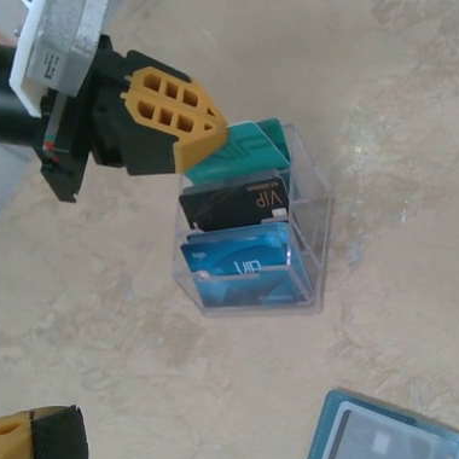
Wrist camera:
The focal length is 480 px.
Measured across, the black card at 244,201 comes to 34mm.
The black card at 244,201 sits 335mm from the camera.
